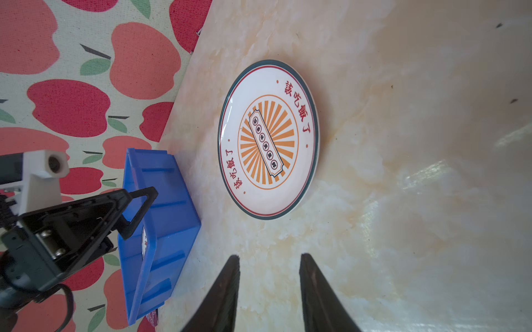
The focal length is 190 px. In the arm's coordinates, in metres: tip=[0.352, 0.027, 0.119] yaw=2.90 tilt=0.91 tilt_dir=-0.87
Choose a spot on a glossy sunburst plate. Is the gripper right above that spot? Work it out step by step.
Glossy sunburst plate: at (268, 130)
Going straight down, the gripper lands at: (351, 218)
Offset right in the picture: about -0.098 m
Offset up in the picture: about 0.085 m
Picture right, in the arm's axes = (cos(yaw), sin(yaw)) = (cos(2.90), sin(2.90)) = (-0.971, 0.239)
Picture up, in the arm's axes = (-sin(yaw), cos(yaw)) = (-0.239, -0.971)
Move = offset right * picture right + offset up * picture up = -0.098 * (-0.971, 0.239) + 0.085 * (-0.239, -0.971) = (0.075, -0.106) m
Goal = tip + move = (0.352, 0.027) + (0.075, -0.106) = (0.427, -0.079) m
Length of the move = sqrt(0.075^2 + (-0.106)^2) = 0.130 m
Lined up (within 0.02 m)? 0.130 >= 0.02, so no
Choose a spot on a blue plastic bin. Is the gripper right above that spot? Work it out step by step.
Blue plastic bin: at (170, 224)
Going straight down, the gripper lands at: (351, 218)
Offset right in the picture: about -0.311 m
Offset up in the picture: about -0.061 m
Picture right, in the arm's axes = (cos(yaw), sin(yaw)) = (cos(2.90), sin(2.90)) = (-0.971, 0.239)
Picture up, in the arm's axes = (-sin(yaw), cos(yaw)) = (-0.239, -0.971)
Move = offset right * picture right + offset up * picture up = -0.311 * (-0.971, 0.239) + (-0.061) * (-0.239, -0.971) = (0.317, -0.015) m
Goal = tip + move = (0.352, 0.027) + (0.317, -0.015) = (0.669, 0.012) m
Length of the move = sqrt(0.317^2 + (-0.015)^2) = 0.317 m
Lined up (within 0.02 m)? 0.317 >= 0.02, so no
